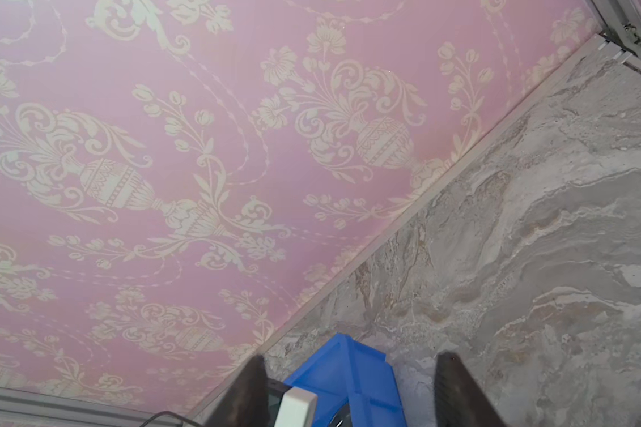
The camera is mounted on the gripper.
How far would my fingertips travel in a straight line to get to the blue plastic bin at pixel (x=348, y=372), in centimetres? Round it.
39cm
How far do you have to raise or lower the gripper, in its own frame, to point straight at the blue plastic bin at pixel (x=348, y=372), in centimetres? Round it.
down: 31cm
